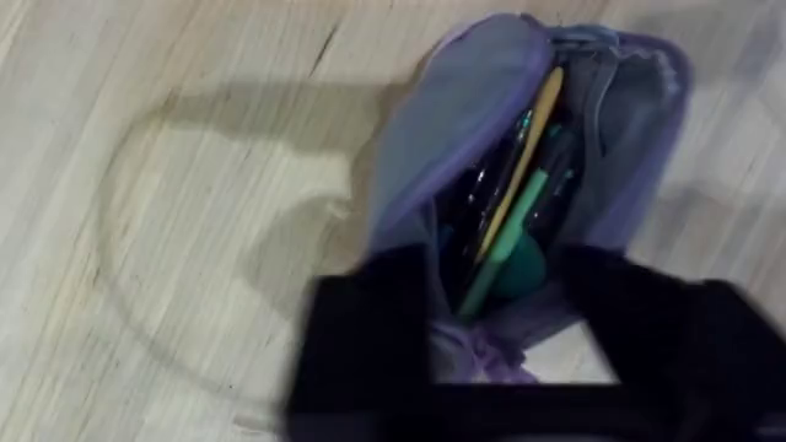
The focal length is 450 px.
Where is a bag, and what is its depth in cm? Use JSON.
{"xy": [626, 86], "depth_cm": 20.9}
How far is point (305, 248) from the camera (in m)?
0.257
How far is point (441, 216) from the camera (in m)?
0.234
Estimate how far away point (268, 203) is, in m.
0.251
